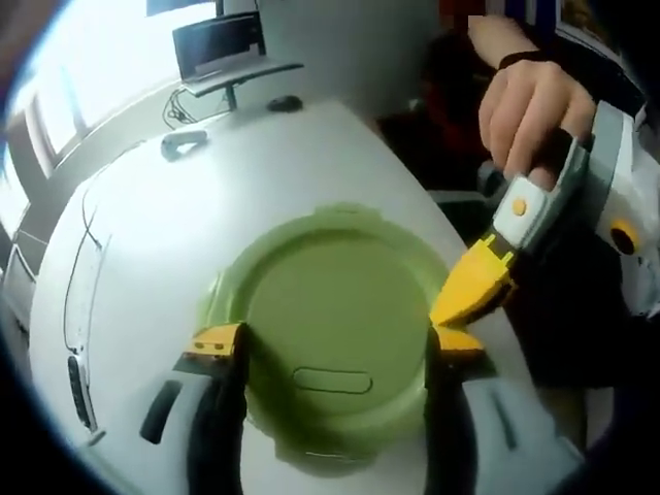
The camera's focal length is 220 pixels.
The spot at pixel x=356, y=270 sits 14.7 centimeters from the camera.
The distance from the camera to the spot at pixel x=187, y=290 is 20.2 centimeters.
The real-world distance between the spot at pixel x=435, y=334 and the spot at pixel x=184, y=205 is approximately 36.6 centimeters.
